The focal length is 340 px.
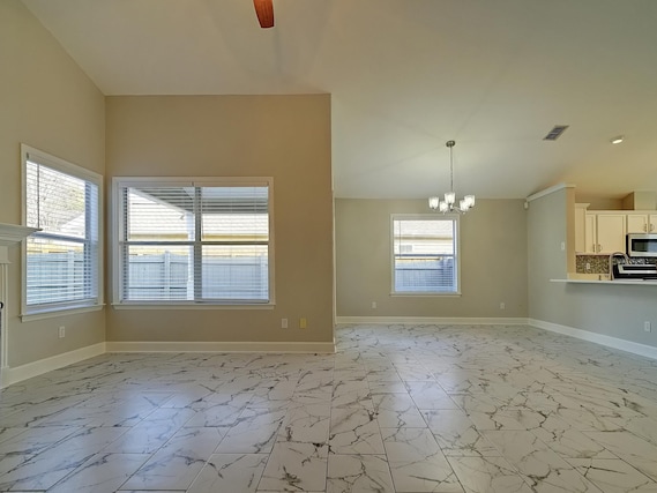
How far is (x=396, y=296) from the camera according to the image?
676cm

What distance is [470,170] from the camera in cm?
580

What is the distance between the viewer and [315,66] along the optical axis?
13.1 ft

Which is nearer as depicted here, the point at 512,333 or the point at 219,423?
the point at 219,423

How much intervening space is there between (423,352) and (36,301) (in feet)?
14.4

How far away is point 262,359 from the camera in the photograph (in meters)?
4.13

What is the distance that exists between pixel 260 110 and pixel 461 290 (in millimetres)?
4910

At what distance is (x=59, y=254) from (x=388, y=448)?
4.09 m

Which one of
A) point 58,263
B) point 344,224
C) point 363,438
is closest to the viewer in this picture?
point 363,438

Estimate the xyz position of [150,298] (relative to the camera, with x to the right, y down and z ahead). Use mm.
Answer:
(-2322, 682, 4605)

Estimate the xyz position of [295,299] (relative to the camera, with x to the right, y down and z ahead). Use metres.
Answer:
(-0.42, 0.69, 4.45)

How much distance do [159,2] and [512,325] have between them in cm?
719

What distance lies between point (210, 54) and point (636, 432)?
16.8 ft

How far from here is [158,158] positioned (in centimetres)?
460

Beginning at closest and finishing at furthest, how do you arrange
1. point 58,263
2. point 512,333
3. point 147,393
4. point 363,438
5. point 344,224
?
point 363,438 → point 147,393 → point 58,263 → point 512,333 → point 344,224

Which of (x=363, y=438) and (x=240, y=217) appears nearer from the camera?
(x=363, y=438)

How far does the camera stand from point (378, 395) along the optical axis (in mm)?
2936

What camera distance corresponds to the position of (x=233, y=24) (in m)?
3.62

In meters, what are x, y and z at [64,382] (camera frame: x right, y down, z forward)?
(-2.54, 1.31, 3.41)

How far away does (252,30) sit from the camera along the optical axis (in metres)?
3.66

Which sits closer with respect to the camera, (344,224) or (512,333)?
(512,333)

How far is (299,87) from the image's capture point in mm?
4303

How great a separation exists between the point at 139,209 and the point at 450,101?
430cm
